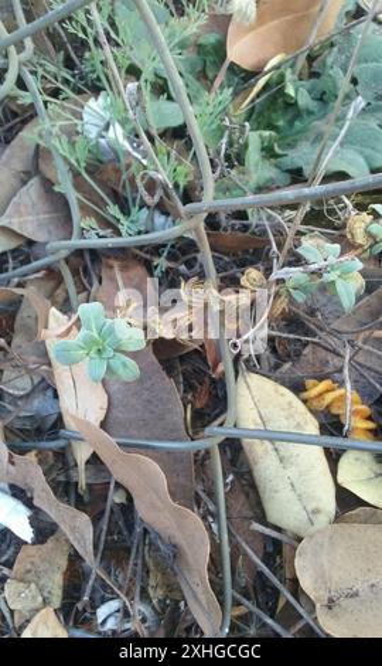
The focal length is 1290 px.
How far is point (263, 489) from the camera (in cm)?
49.2
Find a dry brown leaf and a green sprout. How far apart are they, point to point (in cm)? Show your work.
Dry brown leaf: at (145, 393), depth ≈ 49.7 cm
Green sprout: at (102, 345), depth ≈ 45.4 cm
Offset across the image ≈ 2.3 cm
Depth offset = 49.7 - 45.4 = 4.3 cm
Total distance = sqrt(offset across the image^2 + depth offset^2) = sqrt(2.3^2 + 4.3^2) = 4.9 cm
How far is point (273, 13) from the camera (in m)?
0.55
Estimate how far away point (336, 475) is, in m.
0.49
